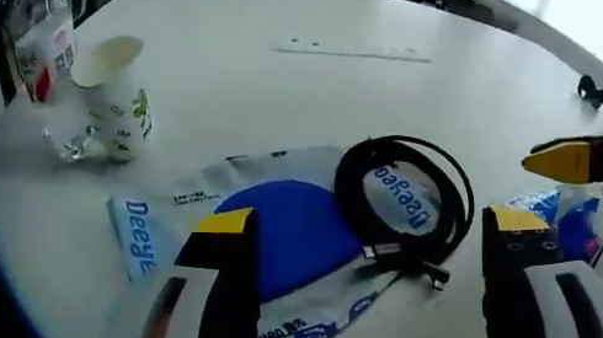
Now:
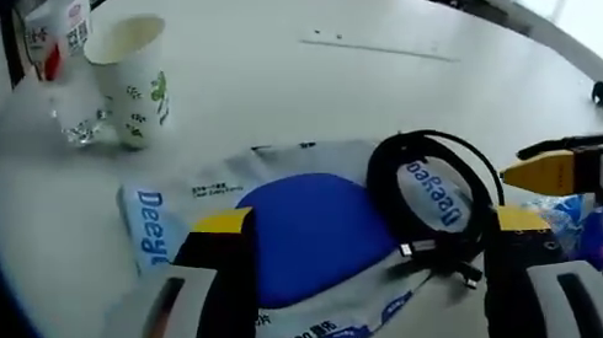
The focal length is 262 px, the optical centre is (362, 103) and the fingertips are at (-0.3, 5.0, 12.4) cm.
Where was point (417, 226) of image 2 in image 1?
[383, 230]
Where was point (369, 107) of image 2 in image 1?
[343, 113]
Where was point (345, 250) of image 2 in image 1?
[313, 252]
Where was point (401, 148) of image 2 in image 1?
[371, 153]
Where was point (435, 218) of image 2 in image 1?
[402, 221]
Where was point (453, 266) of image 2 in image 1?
[419, 267]
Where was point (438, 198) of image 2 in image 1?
[406, 202]
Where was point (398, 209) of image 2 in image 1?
[364, 213]
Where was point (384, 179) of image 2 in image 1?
[351, 185]
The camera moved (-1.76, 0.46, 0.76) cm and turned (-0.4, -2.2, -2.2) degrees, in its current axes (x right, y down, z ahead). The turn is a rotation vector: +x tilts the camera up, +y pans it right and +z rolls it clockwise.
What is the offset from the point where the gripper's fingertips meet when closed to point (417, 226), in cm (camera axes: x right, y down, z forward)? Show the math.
Match in image 1: (383, 230)
Lens distortion: too large to triangulate
Estimated depth: about 14.4 cm
Right of the camera: about 3.3 cm
Down from the camera: about 7.5 cm
From the fingertips = (right, down, depth) - fingertips = (3.3, 7.5, 14.4) - (-0.3, 5.0, 12.4) = (3.6, 2.5, 2.0) cm
If I closed now, would that point be between the fingertips? no
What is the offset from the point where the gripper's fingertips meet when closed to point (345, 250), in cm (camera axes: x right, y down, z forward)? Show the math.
Match in image 1: (313, 252)
Lens distortion: too large to triangulate
Estimated depth: about 13.0 cm
Right of the camera: about -1.0 cm
Down from the camera: about 8.2 cm
From the fingertips = (right, down, depth) - fingertips = (-1.0, 8.2, 13.0) - (-0.3, 5.0, 12.4) = (-0.7, 3.2, 0.6) cm
If I closed now, would that point be between the fingertips? no
